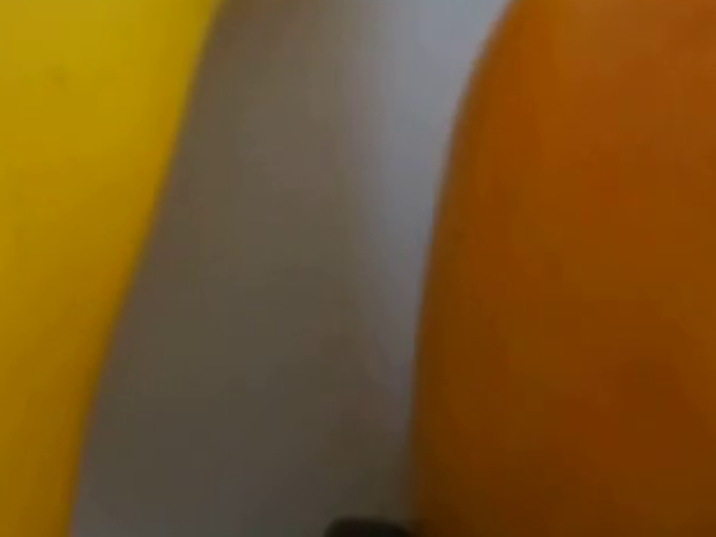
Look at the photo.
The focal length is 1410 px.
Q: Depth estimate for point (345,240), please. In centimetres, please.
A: Approx. 13.4 cm
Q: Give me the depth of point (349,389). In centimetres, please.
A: Approx. 13.4 cm
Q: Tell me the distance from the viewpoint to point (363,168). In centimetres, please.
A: Approx. 13.5 cm
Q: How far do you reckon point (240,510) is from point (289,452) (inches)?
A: Approx. 0.3 in
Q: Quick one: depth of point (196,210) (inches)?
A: Approx. 5.1 in
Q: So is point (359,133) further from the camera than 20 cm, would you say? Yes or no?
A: No
